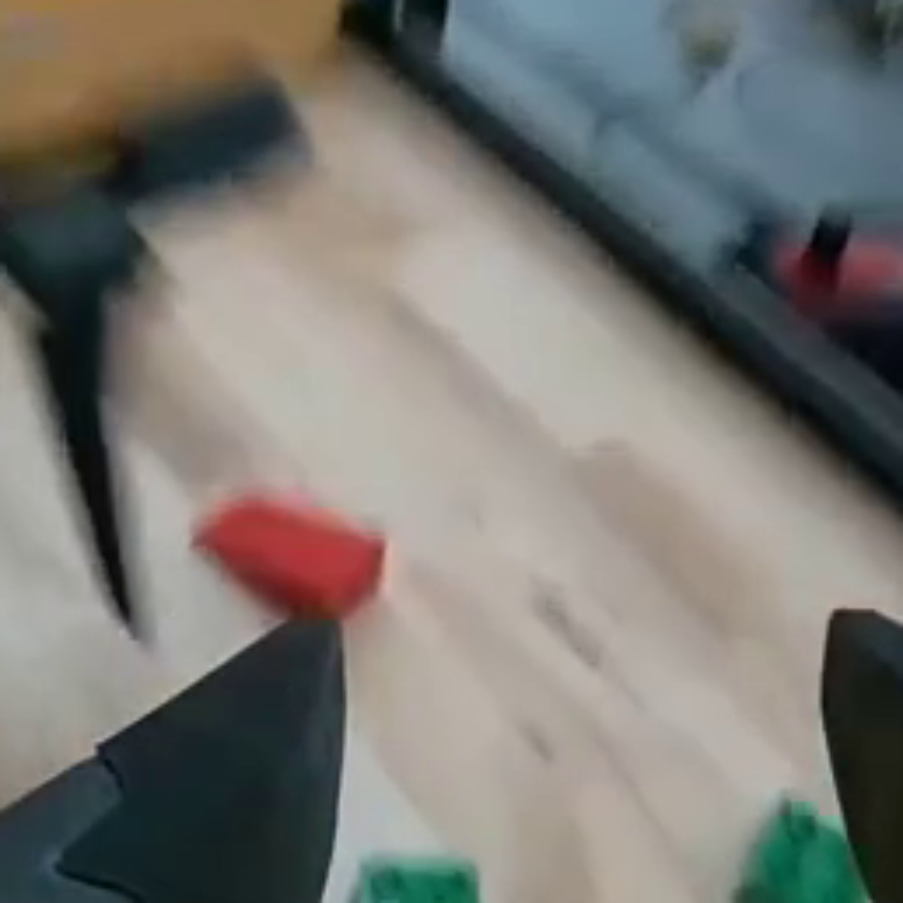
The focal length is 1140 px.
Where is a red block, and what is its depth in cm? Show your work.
Location: (288, 547)
Edge pixels: (269, 599), (309, 510)
Size in the image = √((309 − 269)² + (599 − 510)²) = 98 px
Real size ≈ 3.2 cm
Distance = focal length × real size / size in the image = 1140 × 3.2 / 98 = 37.2 cm
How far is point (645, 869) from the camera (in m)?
0.33
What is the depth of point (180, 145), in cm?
20.8
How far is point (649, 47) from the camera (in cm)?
260.9
